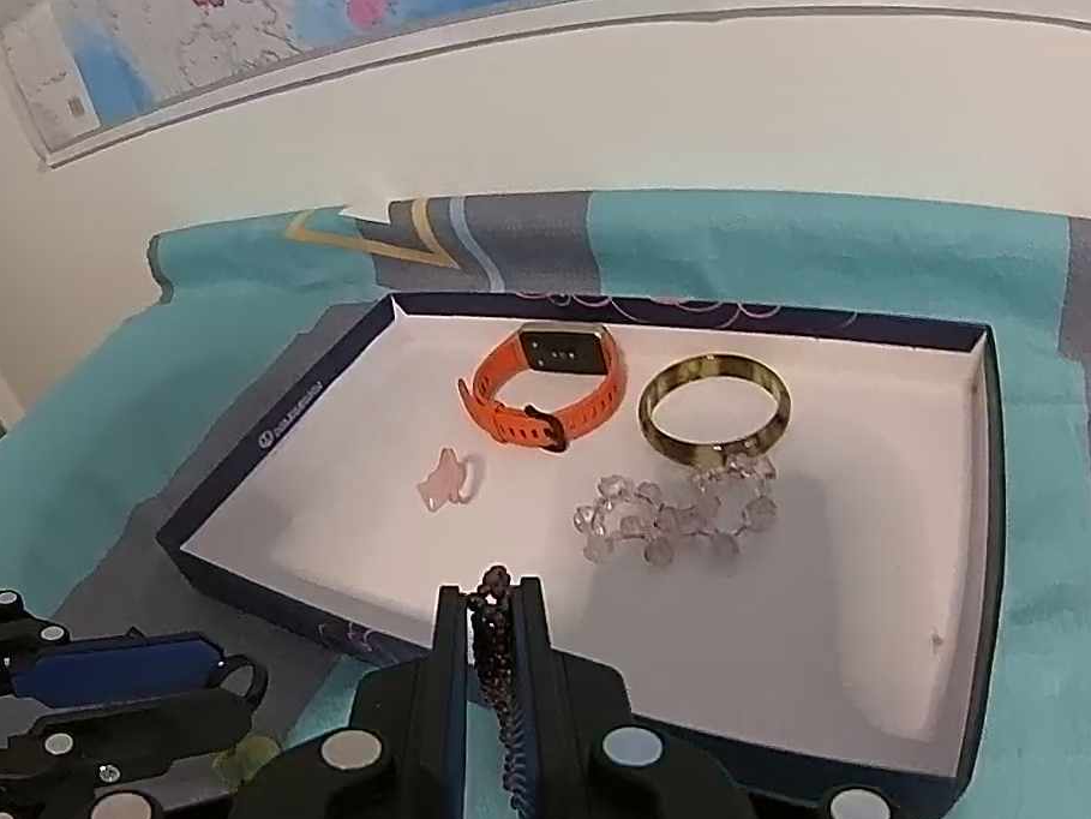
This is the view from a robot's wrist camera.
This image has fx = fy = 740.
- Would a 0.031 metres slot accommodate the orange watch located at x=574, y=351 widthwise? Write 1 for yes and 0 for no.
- 0
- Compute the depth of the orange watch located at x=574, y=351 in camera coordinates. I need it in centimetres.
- About 32.7 centimetres from the camera.
